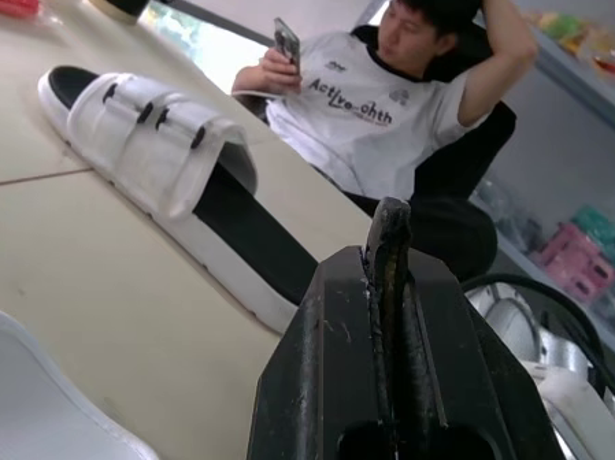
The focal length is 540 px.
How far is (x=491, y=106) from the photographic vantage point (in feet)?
3.590

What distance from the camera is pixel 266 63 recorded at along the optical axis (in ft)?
3.347

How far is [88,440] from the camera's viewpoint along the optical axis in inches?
6.17

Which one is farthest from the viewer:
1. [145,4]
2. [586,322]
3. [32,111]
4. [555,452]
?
[145,4]

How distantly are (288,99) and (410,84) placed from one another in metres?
0.274

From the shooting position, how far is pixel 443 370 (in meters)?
0.062

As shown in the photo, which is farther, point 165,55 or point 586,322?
point 165,55

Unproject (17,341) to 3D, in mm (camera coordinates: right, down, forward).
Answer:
(-84, 32, 159)

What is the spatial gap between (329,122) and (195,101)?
788mm

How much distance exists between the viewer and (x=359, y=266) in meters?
0.080

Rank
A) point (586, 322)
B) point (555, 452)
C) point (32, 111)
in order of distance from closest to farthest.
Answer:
point (555, 452) → point (586, 322) → point (32, 111)

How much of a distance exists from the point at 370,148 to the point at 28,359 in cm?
101.9

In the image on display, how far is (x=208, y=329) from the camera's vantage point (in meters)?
0.314

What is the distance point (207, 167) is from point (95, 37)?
0.291 metres

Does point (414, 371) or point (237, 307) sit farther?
point (237, 307)

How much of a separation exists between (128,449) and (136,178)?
8.71 inches

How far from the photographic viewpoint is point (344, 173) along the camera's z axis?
1.079m

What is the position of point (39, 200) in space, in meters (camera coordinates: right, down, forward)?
(-0.150, -0.016, 0.305)

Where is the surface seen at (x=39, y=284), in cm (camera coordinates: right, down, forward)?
(-12.7, 2.6, 25.9)

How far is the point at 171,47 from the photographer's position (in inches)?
26.79

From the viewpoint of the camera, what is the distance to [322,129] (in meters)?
1.109

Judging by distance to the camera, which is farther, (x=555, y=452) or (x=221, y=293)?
(x=221, y=293)

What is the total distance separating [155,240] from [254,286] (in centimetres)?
6.9
